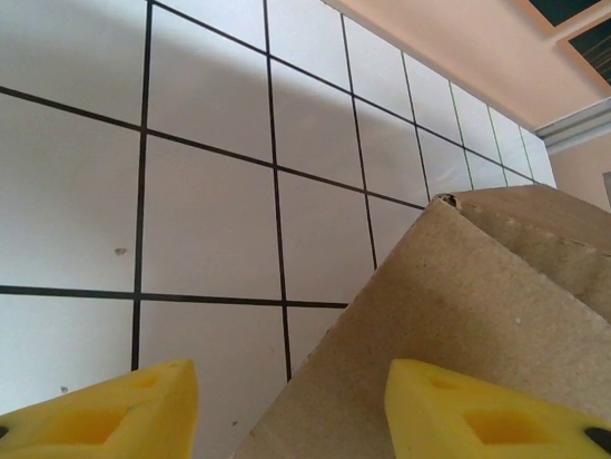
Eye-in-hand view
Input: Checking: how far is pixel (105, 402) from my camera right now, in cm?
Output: 7.1cm
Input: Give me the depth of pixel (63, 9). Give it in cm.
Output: 24.6cm
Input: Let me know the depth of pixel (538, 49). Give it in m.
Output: 0.597m
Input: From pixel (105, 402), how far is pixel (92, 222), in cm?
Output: 17.6cm
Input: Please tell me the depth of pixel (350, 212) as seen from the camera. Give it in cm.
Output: 36.7cm
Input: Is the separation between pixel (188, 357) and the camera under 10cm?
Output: no
